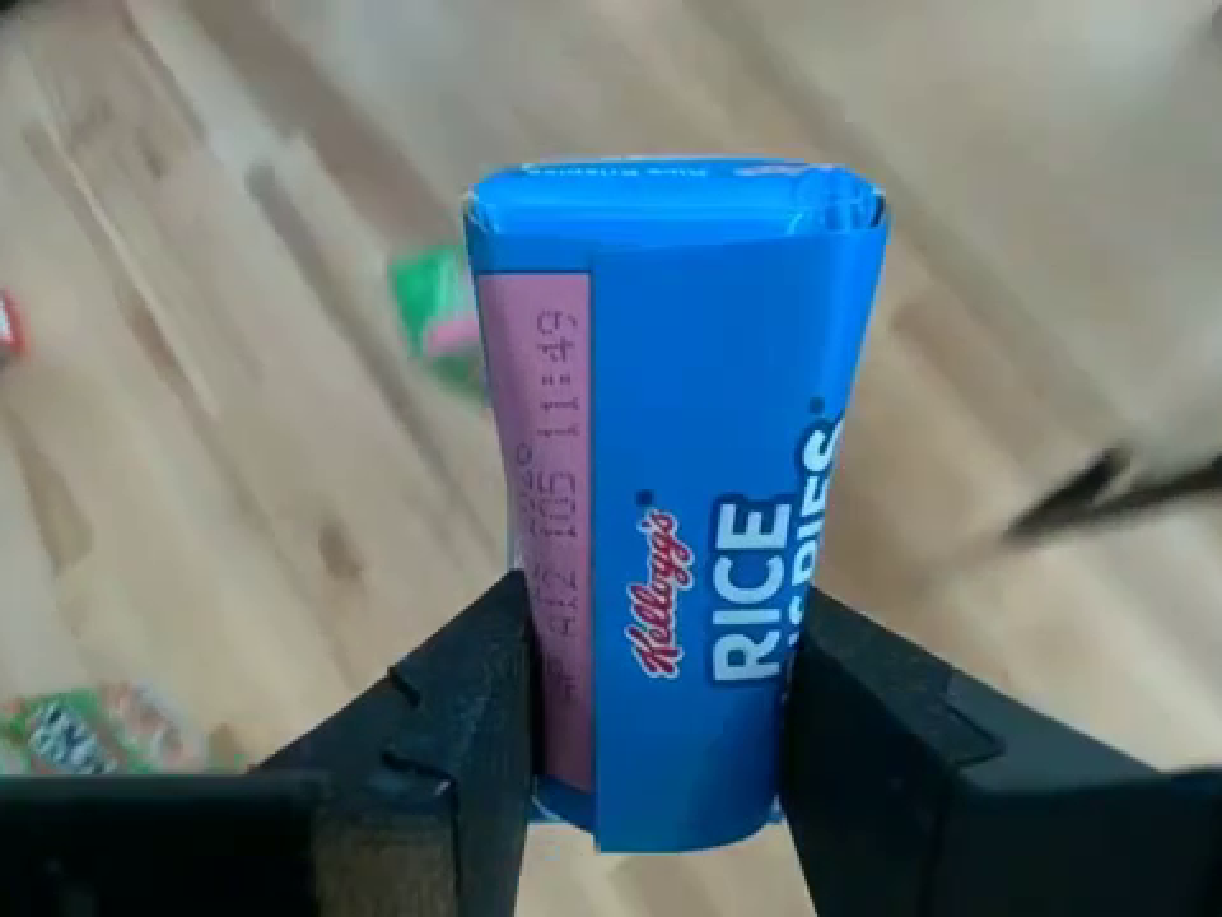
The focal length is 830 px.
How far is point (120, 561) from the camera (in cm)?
45.6
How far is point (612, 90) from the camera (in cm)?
44.3
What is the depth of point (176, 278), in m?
0.481
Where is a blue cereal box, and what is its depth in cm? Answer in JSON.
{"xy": [675, 271], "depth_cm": 7.1}
